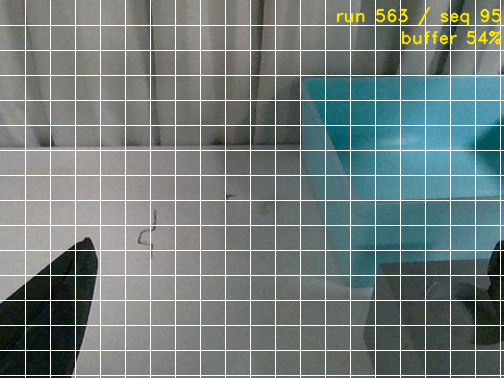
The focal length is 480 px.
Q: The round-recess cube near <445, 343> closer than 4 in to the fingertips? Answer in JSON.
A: {"estimate": false}
